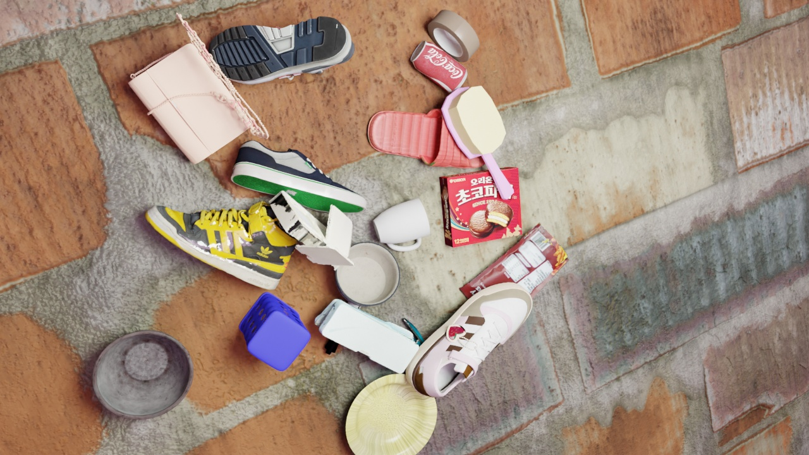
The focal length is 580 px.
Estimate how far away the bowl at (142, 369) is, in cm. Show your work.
Edges: (92, 374), (193, 374)
Actual size across the view ≈ 16.2 cm
Size in pixels = 193 - 92 = 101 px
Distance = focal length · actual size / size in pixels = 580 · 16.2 / 101 = 93.0 cm
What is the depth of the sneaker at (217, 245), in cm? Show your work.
Edges: (149, 208), (284, 271)
Actual size across the view ≈ 24.2 cm
Size in pixels = √((284 - 149)² + (271 - 208)²) = 149 px
Distance = focal length · actual size / size in pixels = 580 · 24.2 / 149 = 94.2 cm
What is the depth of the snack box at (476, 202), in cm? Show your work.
Edges: (442, 212), (520, 201)
Actual size across the view ≈ 15.3 cm
Size in pixels = √((520 - 442)² + (212 - 201)²) = 79 px
Distance = focal length · actual size / size in pixels = 580 · 15.3 / 79 = 112.3 cm
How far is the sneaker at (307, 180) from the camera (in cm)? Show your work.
Edges: (235, 160), (366, 202)
Actual size across the view ≈ 23.2 cm
Size in pixels = √((366 - 235)² + (202 - 160)²) = 138 px
Distance = focal length · actual size / size in pixels = 580 · 23.2 / 138 = 97.5 cm
